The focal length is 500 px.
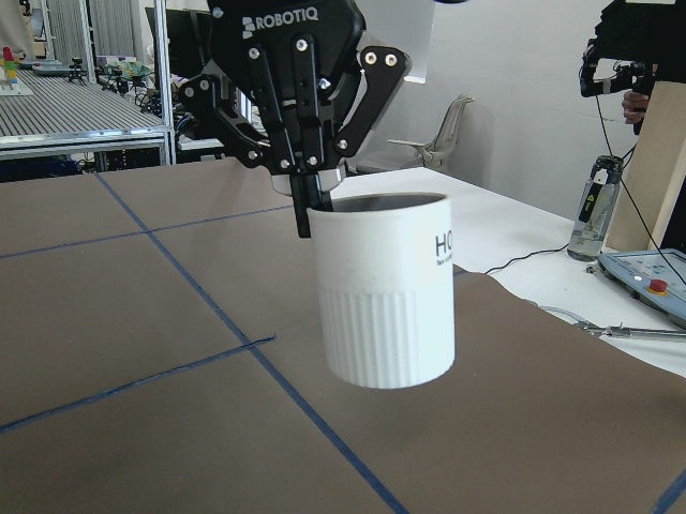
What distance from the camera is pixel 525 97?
8.808 ft

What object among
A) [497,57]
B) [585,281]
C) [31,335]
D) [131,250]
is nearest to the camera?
[31,335]

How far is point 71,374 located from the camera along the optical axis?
1.765 feet

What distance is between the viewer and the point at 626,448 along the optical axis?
490 millimetres

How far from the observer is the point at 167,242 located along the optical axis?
85.7cm

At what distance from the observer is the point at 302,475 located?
43.7 centimetres

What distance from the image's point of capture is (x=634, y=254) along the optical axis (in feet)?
3.658

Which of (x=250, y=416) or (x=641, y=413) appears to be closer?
(x=250, y=416)

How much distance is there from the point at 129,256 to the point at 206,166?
1.791 feet

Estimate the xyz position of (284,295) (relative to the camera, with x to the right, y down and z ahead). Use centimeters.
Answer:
(-8.7, 5.8, 72.0)

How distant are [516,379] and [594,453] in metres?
0.115

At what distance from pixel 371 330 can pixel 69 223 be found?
0.824 m

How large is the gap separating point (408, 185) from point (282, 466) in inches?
49.02

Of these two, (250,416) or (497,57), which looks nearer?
(250,416)

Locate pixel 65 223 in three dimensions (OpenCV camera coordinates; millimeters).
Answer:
(-508, -59, 903)

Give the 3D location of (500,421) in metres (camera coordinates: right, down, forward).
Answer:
(0.161, 0.172, 0.514)

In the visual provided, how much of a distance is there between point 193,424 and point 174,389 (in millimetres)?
60

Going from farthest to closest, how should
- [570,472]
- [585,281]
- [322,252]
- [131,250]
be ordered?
1. [585,281]
2. [131,250]
3. [570,472]
4. [322,252]

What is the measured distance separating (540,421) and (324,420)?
22.6cm

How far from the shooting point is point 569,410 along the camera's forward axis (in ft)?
1.756

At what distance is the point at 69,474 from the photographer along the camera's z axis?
0.421 m

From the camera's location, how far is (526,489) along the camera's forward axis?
0.438m
